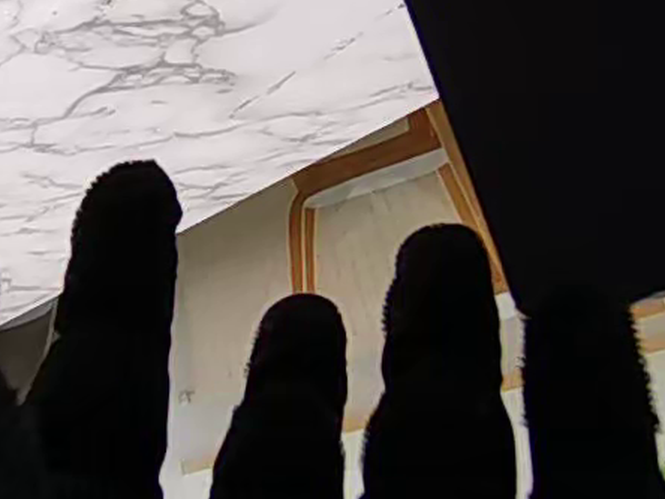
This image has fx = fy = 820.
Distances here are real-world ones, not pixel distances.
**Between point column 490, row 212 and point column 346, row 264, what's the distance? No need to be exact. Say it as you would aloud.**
Forty-seven centimetres

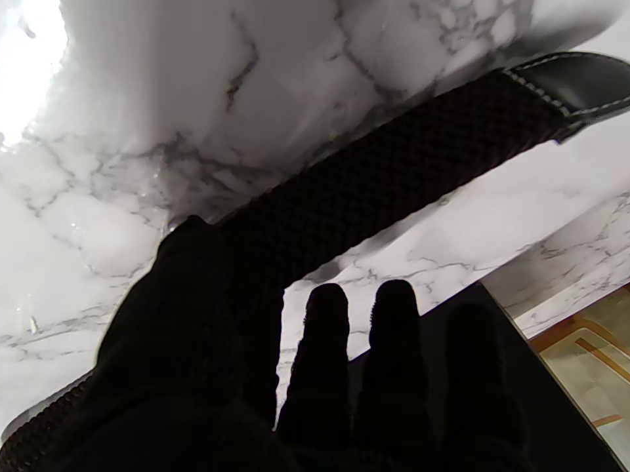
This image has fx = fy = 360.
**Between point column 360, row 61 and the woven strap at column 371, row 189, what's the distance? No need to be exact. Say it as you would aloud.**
Three centimetres

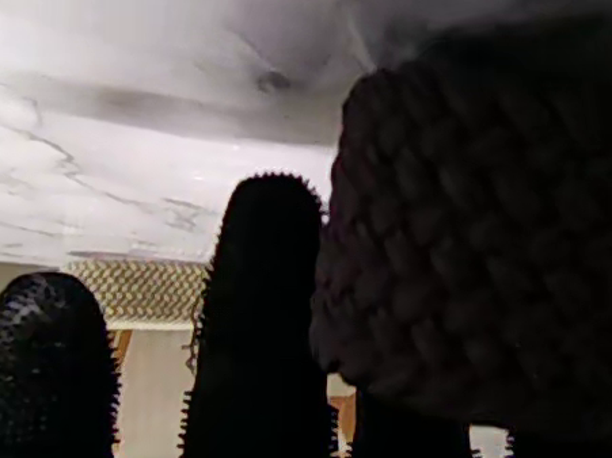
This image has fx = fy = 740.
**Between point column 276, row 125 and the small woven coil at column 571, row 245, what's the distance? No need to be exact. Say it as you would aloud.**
Seven centimetres

